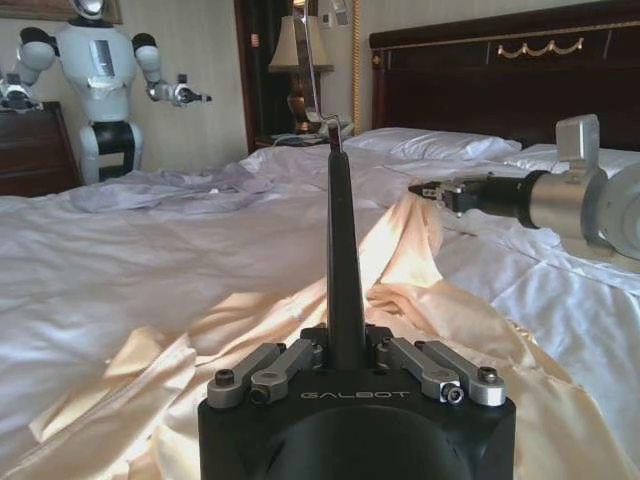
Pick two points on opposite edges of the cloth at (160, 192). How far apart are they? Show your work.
Real size ≈ 61.9 cm
Edges: (71, 200), (272, 184)
Apparent size = √((272 − 71)² + (200 − 184)²) = 202 px
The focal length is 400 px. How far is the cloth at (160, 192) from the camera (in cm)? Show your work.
Depth = focal length × real size / apparent size = 400 × 61.9 / 202 = 122.6 cm
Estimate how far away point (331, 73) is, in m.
2.73
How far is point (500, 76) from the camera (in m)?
1.80
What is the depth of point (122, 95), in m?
1.73
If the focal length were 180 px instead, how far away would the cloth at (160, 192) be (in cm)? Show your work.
Depth = focal length × real size / apparent size = 180 × 61.9 / 202 = 55.2 cm
